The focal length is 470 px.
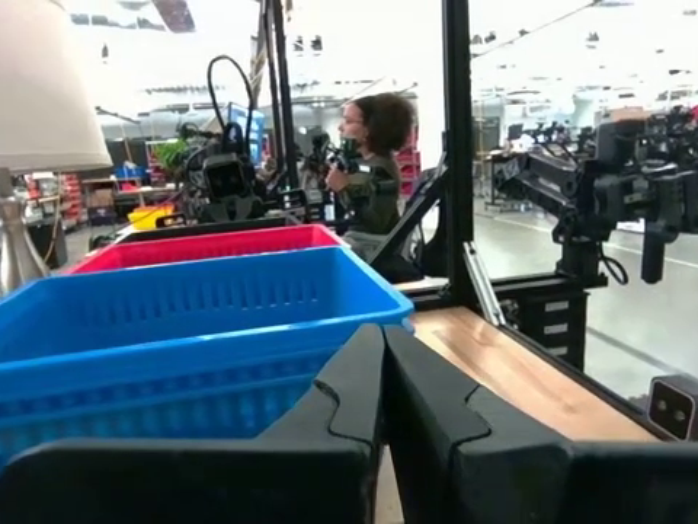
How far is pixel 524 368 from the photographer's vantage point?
57.5cm

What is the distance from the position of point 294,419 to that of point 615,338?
10.360 feet

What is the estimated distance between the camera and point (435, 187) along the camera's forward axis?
77.7cm

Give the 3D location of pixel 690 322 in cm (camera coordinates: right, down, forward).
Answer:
(212.1, 37.5, 290.9)

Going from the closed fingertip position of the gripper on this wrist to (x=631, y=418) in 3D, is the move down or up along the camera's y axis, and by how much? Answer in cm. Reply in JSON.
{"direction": "down", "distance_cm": 13.2}

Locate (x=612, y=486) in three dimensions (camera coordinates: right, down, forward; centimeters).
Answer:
(2.0, 1.7, 3.5)

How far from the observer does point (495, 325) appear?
722mm

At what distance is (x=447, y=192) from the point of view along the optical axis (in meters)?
0.781

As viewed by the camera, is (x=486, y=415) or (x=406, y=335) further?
(x=406, y=335)

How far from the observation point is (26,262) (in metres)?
0.594

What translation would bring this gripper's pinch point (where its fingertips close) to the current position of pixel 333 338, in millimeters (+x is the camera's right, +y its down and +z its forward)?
(-17, 17, 119)

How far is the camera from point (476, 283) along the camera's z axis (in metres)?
0.775

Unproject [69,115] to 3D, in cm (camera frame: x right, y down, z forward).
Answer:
(-32.6, -17.1, 54.4)

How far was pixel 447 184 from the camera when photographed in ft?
2.552

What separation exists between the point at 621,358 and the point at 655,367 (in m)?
0.159

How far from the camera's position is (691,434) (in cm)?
41.5

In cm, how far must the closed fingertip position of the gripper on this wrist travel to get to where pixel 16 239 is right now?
64.3

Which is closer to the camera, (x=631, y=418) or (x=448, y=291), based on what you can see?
(x=631, y=418)

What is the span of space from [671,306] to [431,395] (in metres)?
3.799

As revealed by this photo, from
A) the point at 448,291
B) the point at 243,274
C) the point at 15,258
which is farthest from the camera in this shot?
the point at 448,291

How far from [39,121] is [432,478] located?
59.9cm

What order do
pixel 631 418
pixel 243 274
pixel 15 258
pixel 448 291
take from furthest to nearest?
1. pixel 448 291
2. pixel 15 258
3. pixel 631 418
4. pixel 243 274

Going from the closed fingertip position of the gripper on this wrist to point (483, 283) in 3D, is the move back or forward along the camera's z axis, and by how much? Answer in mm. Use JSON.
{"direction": "forward", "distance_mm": 658}

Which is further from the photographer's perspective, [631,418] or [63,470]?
[631,418]

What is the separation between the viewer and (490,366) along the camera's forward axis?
1.938 feet

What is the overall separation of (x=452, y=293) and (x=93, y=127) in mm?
597

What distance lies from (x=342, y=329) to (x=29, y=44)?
0.526 m
